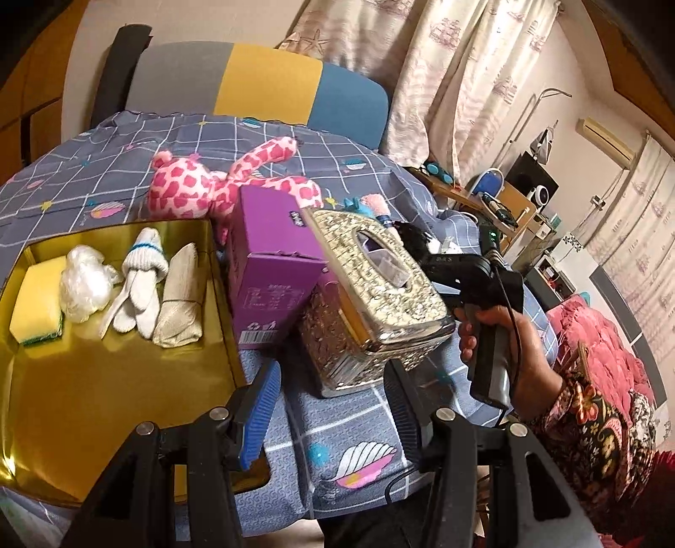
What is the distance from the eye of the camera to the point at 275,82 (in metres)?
0.723

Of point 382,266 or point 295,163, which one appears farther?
point 295,163

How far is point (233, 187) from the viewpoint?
271 millimetres

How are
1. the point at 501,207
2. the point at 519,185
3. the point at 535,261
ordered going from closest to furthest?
the point at 501,207 < the point at 519,185 < the point at 535,261

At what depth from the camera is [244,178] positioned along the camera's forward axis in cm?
28.5

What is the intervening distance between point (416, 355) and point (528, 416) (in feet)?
0.482

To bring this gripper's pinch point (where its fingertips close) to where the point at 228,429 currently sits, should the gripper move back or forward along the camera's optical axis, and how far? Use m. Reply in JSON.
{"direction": "back", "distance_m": 0.058}

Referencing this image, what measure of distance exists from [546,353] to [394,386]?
0.662 meters

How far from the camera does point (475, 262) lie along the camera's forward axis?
0.779ft

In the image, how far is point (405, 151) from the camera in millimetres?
1121

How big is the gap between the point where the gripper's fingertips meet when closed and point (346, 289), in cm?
7.3

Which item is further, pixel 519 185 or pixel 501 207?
pixel 519 185

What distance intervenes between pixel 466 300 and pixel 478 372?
0.089m

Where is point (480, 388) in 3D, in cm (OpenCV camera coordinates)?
(13.8, 8.7, 20.0)

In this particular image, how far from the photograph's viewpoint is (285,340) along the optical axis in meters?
0.250

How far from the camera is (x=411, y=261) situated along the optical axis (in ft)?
0.836

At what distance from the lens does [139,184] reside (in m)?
0.344

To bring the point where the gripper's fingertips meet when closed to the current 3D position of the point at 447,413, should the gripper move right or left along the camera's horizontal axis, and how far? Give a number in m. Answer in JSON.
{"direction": "right", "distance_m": 0.040}

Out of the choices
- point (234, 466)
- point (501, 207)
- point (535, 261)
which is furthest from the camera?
point (535, 261)

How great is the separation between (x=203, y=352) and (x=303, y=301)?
108mm

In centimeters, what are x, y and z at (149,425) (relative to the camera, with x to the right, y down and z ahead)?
(-6.2, 4.5, 6.4)

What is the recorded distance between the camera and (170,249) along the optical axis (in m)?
0.266

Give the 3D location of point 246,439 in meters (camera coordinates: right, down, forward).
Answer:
(-0.027, 0.046, 0.070)

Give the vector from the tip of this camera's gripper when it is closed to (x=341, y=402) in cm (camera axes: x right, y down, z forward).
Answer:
(1.0, 6.7, 10.1)

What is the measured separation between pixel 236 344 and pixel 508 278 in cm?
26.1

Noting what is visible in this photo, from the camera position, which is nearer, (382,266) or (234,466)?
(234,466)

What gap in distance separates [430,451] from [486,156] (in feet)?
7.575
